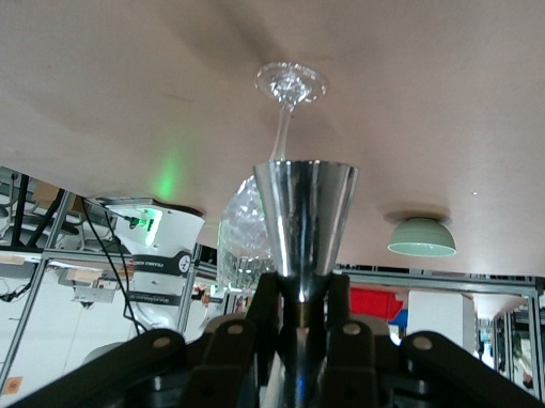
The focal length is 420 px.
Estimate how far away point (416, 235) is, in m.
0.79
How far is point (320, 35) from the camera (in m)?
0.33
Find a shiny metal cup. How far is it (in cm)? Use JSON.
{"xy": [306, 195], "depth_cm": 13.9}
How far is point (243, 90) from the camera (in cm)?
42.0
